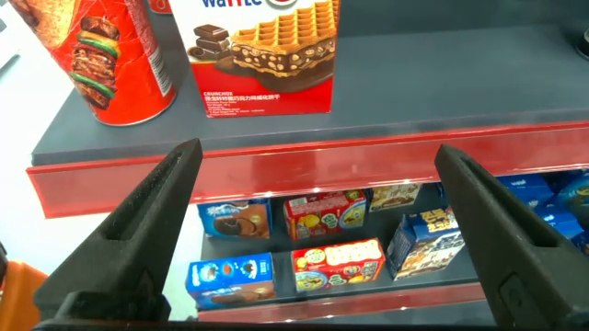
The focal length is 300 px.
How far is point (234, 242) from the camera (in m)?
0.613
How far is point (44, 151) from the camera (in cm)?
22.3
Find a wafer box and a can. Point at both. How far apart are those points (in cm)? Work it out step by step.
Wafer box: pixel (260, 42), depth ≈ 19.1 cm
Can: pixel (95, 33), depth ≈ 18.9 cm
Gap across the image ≈ 10.5 cm
Depth gap = 19.1 - 18.9 = 0.2 cm
Distance = √(gap across the image² + depth gap²) = √(10.5² + 0.2²) = 10.5 cm
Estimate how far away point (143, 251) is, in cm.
8.0
